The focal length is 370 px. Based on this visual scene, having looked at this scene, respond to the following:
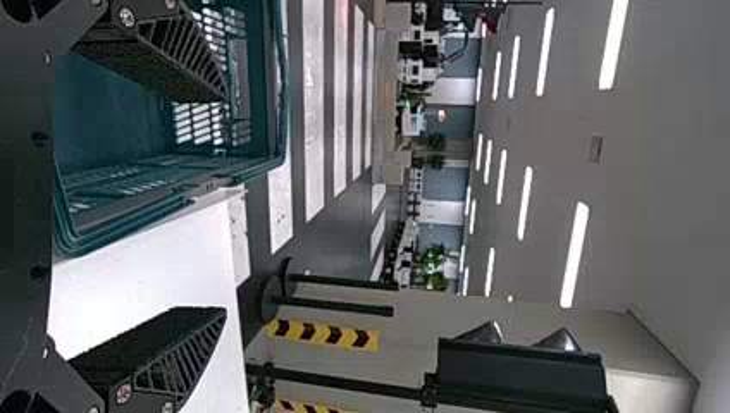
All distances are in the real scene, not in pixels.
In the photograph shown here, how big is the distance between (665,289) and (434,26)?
8188 mm

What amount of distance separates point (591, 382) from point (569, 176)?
10.780 ft

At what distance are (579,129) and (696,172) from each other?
2.003 m

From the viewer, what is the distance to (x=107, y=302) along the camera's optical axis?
1.321 ft

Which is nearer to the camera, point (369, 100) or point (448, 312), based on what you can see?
point (448, 312)

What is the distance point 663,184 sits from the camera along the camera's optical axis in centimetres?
260.7

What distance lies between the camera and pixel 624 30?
3.300 meters

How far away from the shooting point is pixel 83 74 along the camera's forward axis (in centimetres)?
36.0

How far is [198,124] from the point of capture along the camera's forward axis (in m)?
0.462

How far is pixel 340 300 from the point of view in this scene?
10.486 feet

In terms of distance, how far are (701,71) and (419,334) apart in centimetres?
245.9

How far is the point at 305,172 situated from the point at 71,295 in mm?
2893

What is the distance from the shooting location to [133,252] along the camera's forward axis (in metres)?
0.432

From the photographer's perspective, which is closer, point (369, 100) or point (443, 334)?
point (443, 334)

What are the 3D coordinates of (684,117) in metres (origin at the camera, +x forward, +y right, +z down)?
(2.439, 2.105, -0.574)

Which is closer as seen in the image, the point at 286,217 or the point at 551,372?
the point at 551,372

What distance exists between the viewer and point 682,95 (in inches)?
97.09

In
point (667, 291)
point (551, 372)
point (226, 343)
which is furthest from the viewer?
point (667, 291)

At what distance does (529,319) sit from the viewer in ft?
9.184

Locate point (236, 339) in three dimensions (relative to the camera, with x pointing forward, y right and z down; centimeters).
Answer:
(68.6, -23.7, 25.0)

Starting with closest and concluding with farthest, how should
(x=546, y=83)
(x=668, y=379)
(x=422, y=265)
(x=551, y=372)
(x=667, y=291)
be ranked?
(x=551, y=372), (x=668, y=379), (x=667, y=291), (x=546, y=83), (x=422, y=265)

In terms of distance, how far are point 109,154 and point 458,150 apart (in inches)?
434.80

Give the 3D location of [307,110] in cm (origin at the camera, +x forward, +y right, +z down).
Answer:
(313.6, -48.6, -78.9)
